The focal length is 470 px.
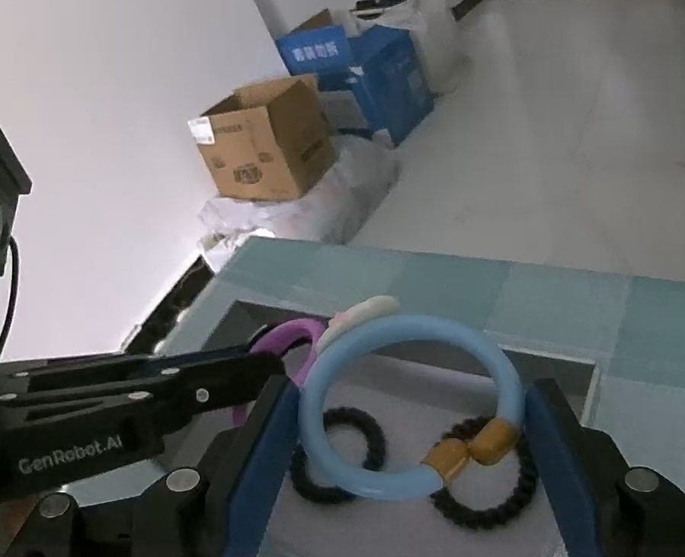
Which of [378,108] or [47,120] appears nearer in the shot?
[47,120]

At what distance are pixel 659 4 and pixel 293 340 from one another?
6.891 feet

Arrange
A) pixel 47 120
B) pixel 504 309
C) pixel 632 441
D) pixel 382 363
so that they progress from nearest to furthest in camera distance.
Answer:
pixel 632 441
pixel 382 363
pixel 504 309
pixel 47 120

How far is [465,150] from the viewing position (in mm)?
1117

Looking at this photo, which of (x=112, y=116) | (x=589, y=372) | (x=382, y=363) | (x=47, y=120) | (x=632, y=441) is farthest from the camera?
(x=112, y=116)

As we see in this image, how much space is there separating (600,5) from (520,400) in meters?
2.096

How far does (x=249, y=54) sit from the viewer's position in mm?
1125

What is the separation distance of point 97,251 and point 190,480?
1025 mm

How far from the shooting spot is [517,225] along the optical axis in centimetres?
87.3

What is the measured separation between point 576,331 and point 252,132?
83.1cm

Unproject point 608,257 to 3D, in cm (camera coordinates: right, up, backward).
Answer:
(46.0, 3.5, -72.5)

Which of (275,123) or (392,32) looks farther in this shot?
(392,32)

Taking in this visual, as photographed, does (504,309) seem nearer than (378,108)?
Yes

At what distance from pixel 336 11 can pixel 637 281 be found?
1434 millimetres

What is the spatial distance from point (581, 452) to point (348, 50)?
3.823ft

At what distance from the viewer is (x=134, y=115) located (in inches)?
37.15

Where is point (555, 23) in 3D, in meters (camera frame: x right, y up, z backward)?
(0.811, 1.022, -1.526)

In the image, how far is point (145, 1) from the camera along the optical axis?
2.869ft

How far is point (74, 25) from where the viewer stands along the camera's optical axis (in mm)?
777

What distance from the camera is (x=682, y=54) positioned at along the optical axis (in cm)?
105.3

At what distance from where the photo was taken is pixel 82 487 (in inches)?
10.83

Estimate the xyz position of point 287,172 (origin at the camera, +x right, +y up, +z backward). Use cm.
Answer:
(-11.6, 21.5, -94.7)

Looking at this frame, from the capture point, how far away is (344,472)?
0.361 feet
